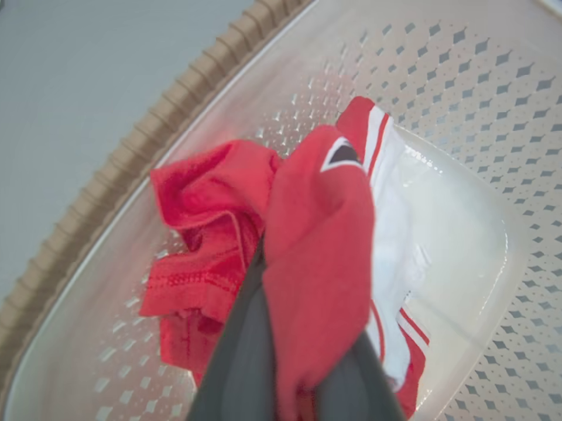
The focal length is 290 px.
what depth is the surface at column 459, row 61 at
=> 150 mm
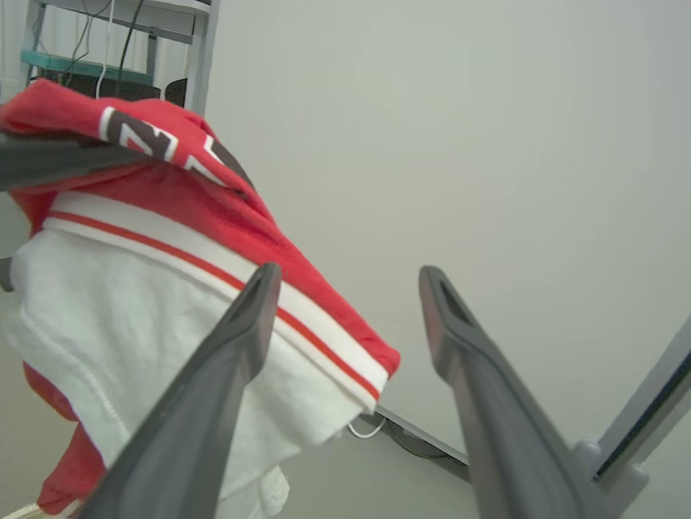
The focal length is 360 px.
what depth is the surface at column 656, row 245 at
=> 474 mm
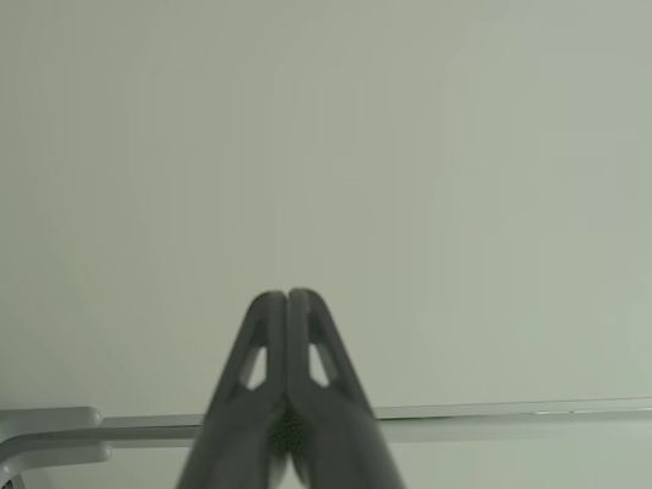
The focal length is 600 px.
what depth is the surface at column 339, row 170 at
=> 714 mm
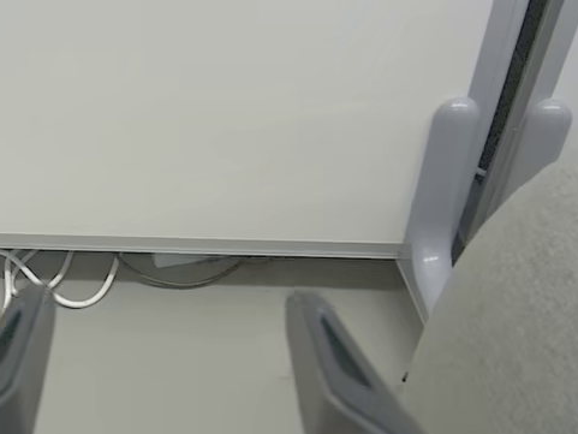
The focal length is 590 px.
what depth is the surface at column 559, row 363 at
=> 230 mm
